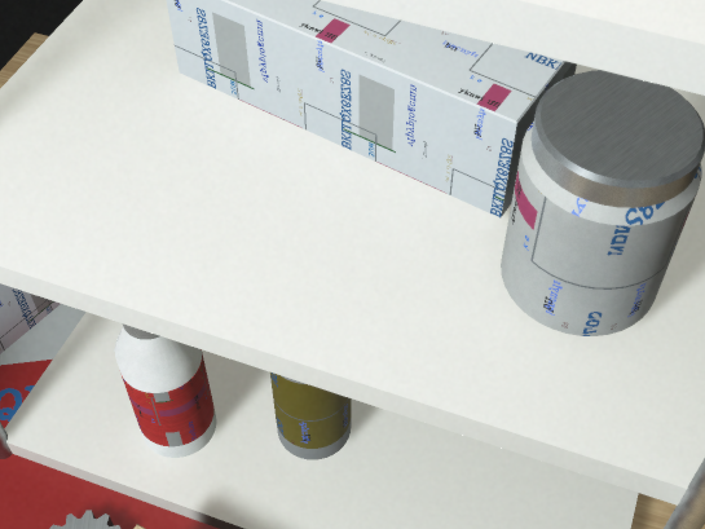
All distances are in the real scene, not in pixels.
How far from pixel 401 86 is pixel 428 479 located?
10.97 inches

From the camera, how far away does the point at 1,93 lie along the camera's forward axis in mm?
547

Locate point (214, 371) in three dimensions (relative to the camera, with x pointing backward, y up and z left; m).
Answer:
(-0.682, -0.074, 0.095)

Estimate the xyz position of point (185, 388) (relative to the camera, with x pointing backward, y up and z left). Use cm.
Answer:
(-58.7, -7.4, 9.9)

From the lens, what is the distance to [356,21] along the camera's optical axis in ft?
1.59

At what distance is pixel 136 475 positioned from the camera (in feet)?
2.08

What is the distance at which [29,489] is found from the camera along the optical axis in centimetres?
64.4

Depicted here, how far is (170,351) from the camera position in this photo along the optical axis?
564mm

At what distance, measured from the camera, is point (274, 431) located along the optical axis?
2.140ft

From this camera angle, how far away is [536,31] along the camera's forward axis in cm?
26.0

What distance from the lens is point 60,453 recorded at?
643 mm

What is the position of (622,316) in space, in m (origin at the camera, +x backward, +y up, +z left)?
(-0.428, -0.023, -0.119)

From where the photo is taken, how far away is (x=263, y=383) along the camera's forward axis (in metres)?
0.68
